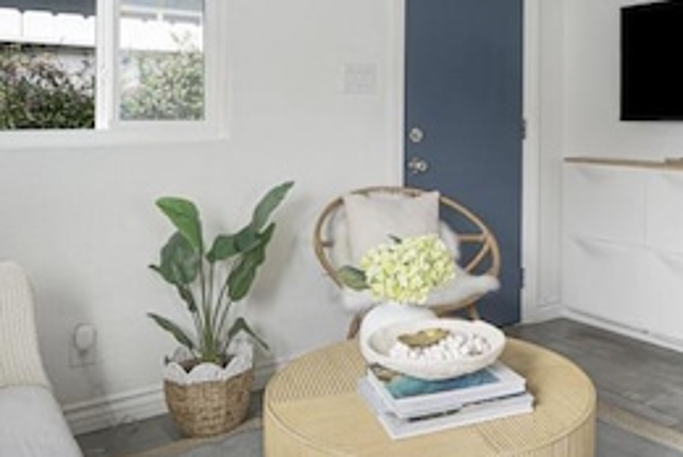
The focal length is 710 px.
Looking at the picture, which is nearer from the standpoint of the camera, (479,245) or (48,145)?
(48,145)

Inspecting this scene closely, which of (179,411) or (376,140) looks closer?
(179,411)

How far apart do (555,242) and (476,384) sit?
2531 millimetres

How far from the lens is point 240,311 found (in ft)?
10.6

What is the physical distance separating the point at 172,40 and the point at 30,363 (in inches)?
54.0

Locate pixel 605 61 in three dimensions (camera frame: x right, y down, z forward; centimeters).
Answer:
(148, -93, 368)

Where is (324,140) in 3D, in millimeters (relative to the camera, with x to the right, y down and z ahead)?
(-60, -421, 3292)

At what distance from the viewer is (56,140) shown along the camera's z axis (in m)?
2.82

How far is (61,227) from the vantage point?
2859 millimetres

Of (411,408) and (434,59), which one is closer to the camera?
(411,408)

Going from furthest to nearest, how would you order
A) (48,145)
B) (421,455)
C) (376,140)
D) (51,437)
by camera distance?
(376,140), (48,145), (51,437), (421,455)

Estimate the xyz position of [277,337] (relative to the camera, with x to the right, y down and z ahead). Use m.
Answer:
(-0.25, 0.45, 3.33)

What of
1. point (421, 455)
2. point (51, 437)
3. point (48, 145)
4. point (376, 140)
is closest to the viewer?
point (421, 455)

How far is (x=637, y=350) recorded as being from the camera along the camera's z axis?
3467 mm

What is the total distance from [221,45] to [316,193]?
78 centimetres

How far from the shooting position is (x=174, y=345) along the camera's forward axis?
3.14 metres

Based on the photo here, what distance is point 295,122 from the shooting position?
10.6 feet

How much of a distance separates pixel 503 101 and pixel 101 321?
2175 mm

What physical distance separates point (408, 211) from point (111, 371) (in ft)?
4.36

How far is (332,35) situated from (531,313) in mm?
1920

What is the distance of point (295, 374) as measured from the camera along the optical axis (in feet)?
6.56

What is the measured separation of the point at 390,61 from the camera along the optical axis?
3371mm

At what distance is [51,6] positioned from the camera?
280cm
